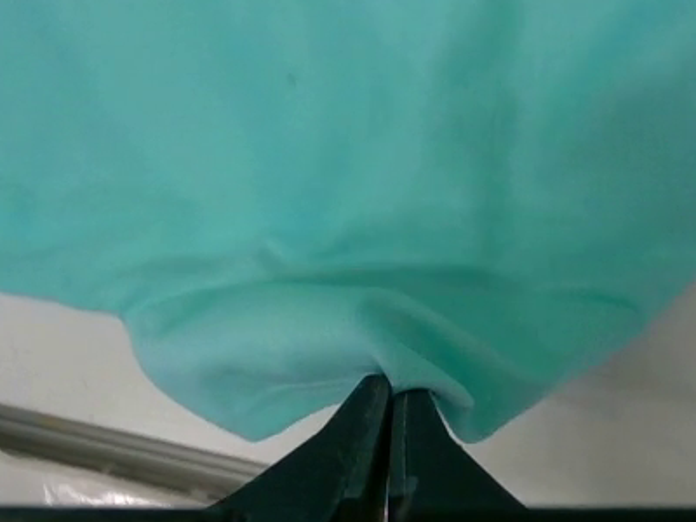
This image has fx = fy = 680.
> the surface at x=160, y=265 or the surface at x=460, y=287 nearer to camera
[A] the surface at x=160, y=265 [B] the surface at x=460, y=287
[B] the surface at x=460, y=287
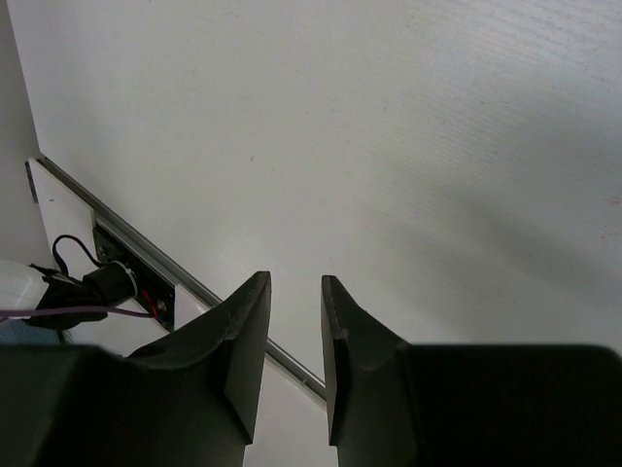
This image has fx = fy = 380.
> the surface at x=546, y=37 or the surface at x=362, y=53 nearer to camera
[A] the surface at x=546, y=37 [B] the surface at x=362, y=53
[A] the surface at x=546, y=37
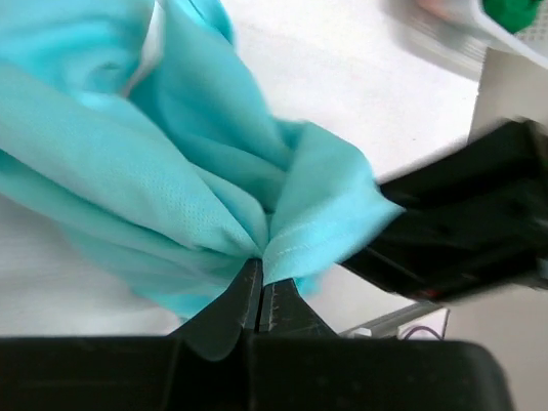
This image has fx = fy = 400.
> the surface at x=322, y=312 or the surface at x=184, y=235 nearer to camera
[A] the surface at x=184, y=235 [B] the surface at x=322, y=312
[A] the surface at x=184, y=235
